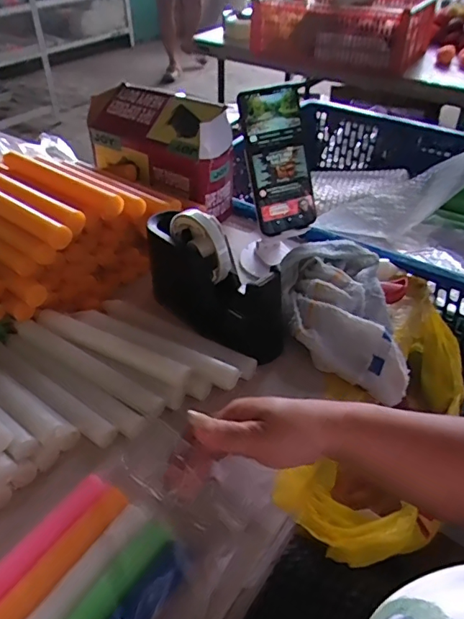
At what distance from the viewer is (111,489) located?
0.384m

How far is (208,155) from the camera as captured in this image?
0.648m

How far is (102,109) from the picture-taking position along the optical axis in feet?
2.478

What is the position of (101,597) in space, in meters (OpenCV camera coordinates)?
(-0.088, 0.194, 0.328)

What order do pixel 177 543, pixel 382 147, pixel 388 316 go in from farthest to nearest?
1. pixel 382 147
2. pixel 388 316
3. pixel 177 543

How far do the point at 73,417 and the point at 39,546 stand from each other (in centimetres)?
12.3

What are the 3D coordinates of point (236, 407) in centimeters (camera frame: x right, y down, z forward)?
(0.3, 7.2, 35.6)

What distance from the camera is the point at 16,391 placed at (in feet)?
1.451

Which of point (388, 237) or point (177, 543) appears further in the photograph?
point (388, 237)

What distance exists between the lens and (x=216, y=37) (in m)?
1.610

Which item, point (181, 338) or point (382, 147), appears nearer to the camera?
point (181, 338)

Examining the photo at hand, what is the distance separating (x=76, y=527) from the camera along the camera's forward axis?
366mm

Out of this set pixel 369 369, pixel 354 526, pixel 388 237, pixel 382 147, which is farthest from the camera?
pixel 382 147

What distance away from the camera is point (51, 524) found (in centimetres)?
37.1

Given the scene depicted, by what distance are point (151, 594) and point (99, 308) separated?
0.329m

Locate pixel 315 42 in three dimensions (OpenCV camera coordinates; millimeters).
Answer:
(242, -774, 1416)

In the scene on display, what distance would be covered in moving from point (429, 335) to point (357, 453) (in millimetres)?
292

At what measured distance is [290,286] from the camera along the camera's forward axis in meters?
0.566

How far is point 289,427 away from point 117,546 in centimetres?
15.2

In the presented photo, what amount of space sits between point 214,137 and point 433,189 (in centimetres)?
40.7

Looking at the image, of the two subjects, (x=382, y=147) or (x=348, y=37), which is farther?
(x=348, y=37)

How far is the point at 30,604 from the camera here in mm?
331

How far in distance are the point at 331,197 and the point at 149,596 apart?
2.213ft
